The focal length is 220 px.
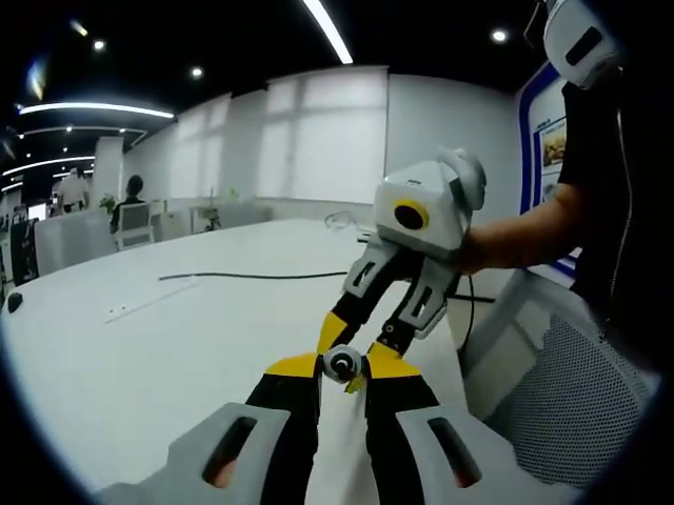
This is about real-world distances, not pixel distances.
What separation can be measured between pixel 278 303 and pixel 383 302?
0.23m

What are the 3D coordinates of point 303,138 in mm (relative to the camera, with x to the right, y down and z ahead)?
(-469, -1521, 2581)

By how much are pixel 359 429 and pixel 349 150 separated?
271.4cm

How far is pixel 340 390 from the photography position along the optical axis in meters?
0.23

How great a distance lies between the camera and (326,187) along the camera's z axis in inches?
105.70

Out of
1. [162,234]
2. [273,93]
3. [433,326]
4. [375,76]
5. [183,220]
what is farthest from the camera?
[183,220]

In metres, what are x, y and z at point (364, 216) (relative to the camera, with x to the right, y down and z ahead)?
(0.296, -0.467, 2.608)

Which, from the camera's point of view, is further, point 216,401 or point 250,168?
point 250,168

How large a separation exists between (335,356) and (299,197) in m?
2.88

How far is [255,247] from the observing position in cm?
89.5

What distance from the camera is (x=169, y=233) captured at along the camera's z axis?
2.98 m

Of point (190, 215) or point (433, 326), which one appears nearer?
point (433, 326)

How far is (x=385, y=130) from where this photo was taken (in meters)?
2.28

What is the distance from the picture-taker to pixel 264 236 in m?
1.17

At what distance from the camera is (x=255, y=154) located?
9.292 ft

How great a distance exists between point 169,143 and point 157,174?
0.80 metres

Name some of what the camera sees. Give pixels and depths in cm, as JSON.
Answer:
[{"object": "gland", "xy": [343, 363], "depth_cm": 11.5}]

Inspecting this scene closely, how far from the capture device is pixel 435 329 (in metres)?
0.37
